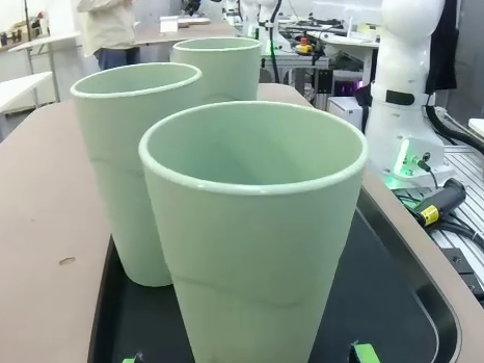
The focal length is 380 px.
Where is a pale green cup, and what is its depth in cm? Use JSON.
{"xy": [254, 196], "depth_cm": 10.5}
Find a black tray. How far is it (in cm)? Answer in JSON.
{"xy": [386, 305], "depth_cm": 28.0}
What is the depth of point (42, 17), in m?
3.212
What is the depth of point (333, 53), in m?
2.559
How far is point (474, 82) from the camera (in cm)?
303.2
